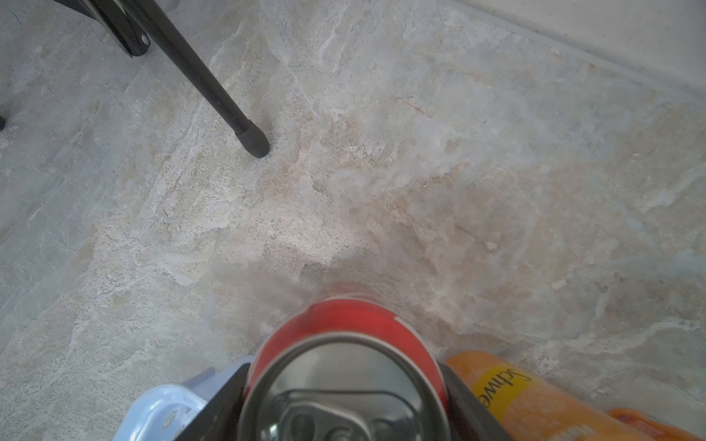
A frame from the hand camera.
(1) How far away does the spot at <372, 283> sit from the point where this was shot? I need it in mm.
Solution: 193 mm, roughly.
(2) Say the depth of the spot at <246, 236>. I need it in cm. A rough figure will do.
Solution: The spot at <246, 236> sits about 20 cm away.
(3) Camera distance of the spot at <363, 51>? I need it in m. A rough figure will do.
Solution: The depth is 0.22 m.
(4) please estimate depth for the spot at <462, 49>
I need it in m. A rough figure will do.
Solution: 0.22 m, roughly.
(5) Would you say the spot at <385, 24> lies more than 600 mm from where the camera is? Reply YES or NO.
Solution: NO
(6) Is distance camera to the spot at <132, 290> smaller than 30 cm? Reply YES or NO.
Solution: YES
